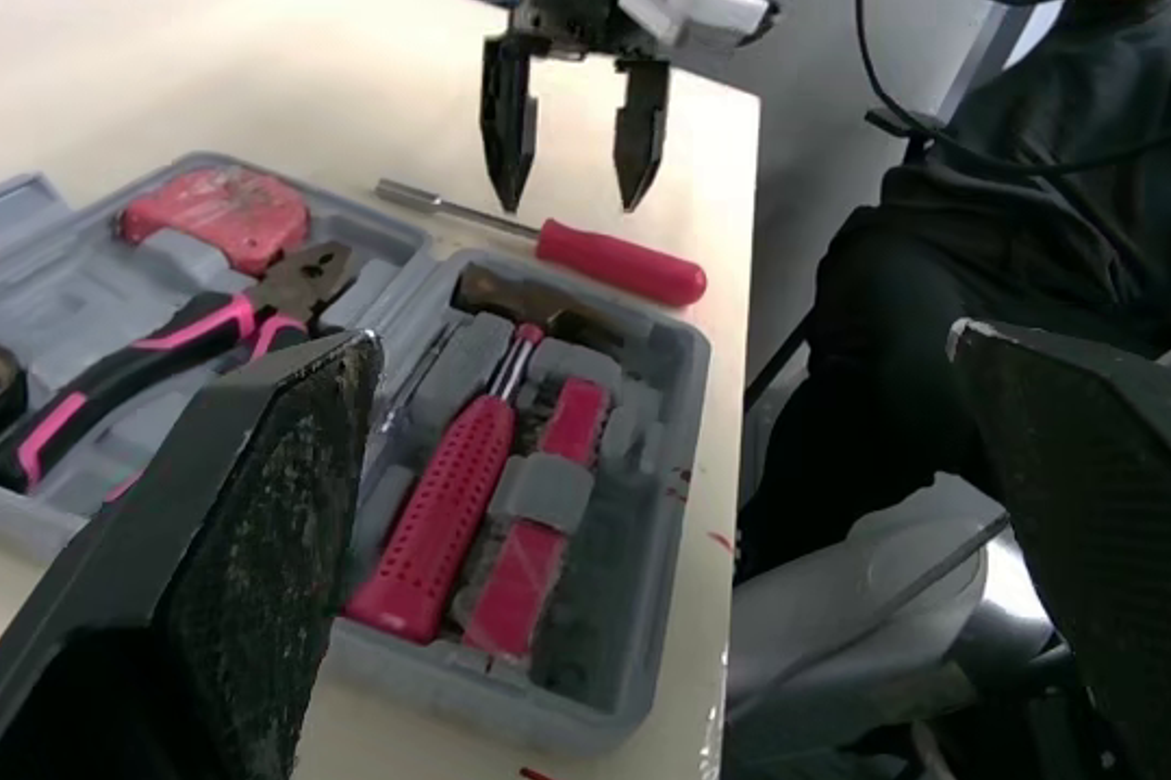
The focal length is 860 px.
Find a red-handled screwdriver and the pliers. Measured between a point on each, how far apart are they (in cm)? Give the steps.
Red-handled screwdriver: at (663, 279), depth ≈ 41.3 cm
Pliers: at (272, 313), depth ≈ 30.4 cm
Offset in the image plane ≈ 14.9 cm
Depth offset = 41.3 - 30.4 = 10.9 cm
Distance = √(offset in the image plane² + depth offset²) = √(14.9² + 10.9²) = 18.5 cm
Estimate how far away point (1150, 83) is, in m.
0.984
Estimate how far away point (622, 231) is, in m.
0.466
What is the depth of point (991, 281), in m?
0.937
